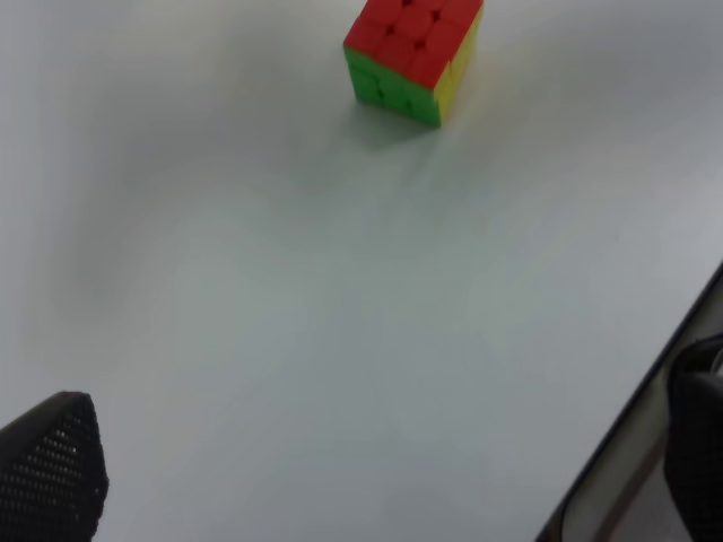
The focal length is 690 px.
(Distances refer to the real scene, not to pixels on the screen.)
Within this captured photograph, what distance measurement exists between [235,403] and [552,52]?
0.277 meters

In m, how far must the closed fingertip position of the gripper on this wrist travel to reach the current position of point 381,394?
0.269

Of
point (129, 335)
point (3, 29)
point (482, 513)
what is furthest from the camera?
point (3, 29)

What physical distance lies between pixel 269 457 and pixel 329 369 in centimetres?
5.8

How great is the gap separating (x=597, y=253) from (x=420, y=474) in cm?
15.8

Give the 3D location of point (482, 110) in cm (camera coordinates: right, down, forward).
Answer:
(7.0, -9.7, 41.0)

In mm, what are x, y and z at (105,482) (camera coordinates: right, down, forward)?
(-46, 37, 123)

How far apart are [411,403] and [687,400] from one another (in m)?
0.276

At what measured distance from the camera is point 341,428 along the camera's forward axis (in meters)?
0.384

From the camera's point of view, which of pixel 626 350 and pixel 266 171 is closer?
pixel 626 350

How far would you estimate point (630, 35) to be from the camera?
0.411 meters

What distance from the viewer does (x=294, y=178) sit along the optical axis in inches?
16.22

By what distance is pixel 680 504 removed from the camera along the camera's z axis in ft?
0.383

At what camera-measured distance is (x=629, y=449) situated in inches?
14.48

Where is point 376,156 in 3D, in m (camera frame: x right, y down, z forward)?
(0.007, -0.069, 0.411)

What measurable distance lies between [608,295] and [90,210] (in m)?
0.306

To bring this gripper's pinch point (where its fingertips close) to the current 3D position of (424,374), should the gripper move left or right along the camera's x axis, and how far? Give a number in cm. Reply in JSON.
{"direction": "right", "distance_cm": 3.0}

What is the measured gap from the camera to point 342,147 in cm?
41.3

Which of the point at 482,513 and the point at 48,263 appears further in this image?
the point at 48,263

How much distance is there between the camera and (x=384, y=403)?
384mm

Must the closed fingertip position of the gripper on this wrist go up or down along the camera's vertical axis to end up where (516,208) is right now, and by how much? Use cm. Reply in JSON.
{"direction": "up", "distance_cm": 6.5}

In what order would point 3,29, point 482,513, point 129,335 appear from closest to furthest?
point 482,513, point 129,335, point 3,29

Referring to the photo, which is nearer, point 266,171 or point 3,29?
point 266,171

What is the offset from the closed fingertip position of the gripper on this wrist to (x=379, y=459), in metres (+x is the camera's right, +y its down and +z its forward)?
(0.004, 0.075, 0.260)

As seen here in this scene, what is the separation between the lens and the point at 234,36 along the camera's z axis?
432 millimetres

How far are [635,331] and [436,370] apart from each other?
111 millimetres

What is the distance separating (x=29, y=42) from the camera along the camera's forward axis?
44.3cm
